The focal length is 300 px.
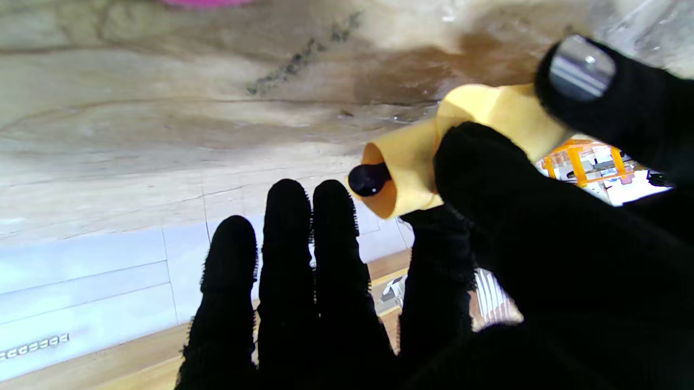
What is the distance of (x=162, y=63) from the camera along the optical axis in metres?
0.075

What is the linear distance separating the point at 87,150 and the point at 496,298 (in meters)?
0.754

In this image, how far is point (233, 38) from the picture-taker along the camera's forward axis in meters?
0.072

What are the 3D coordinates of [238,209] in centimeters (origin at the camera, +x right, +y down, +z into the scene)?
(-11.8, 1.7, 32.4)

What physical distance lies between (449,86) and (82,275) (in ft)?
1.242

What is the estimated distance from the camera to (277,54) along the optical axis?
8.2 centimetres

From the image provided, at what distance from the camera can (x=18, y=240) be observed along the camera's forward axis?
242 millimetres

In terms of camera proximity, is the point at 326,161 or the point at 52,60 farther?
the point at 326,161

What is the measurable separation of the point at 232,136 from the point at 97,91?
52 mm

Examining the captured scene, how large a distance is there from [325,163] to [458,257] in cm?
11.7

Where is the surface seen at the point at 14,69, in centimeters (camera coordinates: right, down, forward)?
(-7.6, -2.9, 6.6)

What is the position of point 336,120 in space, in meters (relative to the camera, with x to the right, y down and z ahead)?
(-0.004, -0.034, 0.135)

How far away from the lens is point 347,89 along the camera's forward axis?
10.9cm

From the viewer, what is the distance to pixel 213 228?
383mm

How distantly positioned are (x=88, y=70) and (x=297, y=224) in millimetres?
74

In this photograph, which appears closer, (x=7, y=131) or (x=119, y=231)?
(x=7, y=131)

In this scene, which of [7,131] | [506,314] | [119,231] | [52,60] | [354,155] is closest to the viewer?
[52,60]

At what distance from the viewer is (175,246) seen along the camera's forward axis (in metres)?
0.352

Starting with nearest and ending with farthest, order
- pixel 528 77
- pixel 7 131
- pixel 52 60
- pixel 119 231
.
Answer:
1. pixel 52 60
2. pixel 7 131
3. pixel 528 77
4. pixel 119 231

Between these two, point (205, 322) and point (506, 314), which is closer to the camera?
point (205, 322)

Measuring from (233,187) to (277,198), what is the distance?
0.389 feet

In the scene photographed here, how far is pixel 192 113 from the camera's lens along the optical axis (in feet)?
0.337

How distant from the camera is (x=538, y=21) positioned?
0.299ft
